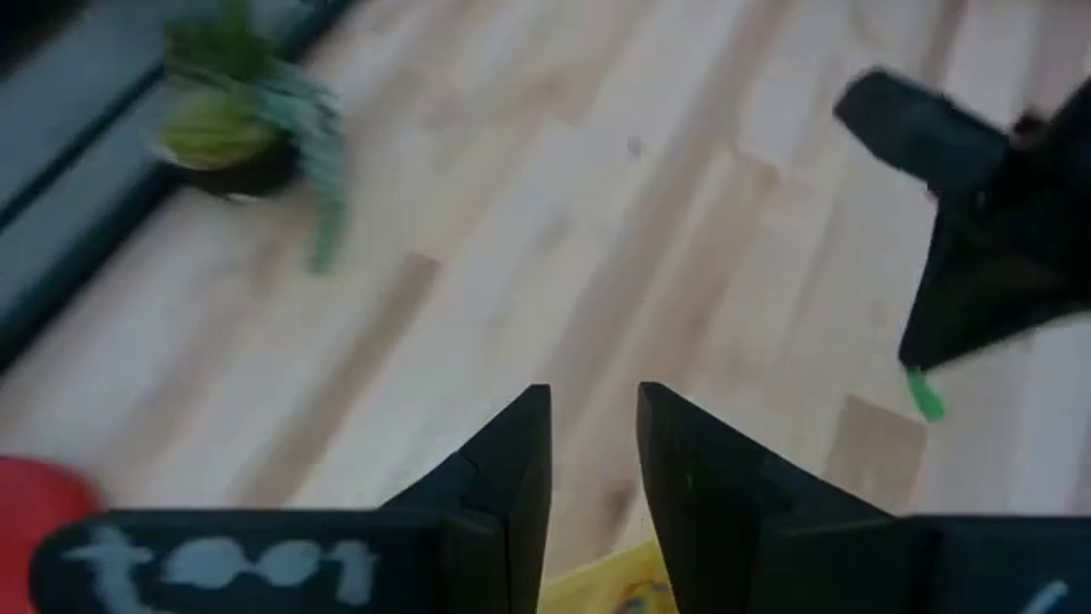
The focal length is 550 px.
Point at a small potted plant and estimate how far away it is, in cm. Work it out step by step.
Location: (251, 121)
Edges: (201, 188), (318, 84)
Size in pixels = √((318 - 201)² + (188 - 84)²) = 157 px
Actual size ≈ 10.8 cm
Distance from the camera = focal length · actual size / size in pixels = 550 · 10.8 / 157 = 37.8 cm
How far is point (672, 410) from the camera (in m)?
0.091
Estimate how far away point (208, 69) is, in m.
0.354
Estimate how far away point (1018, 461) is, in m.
0.304
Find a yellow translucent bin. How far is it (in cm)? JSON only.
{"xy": [619, 587], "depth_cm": 29.1}
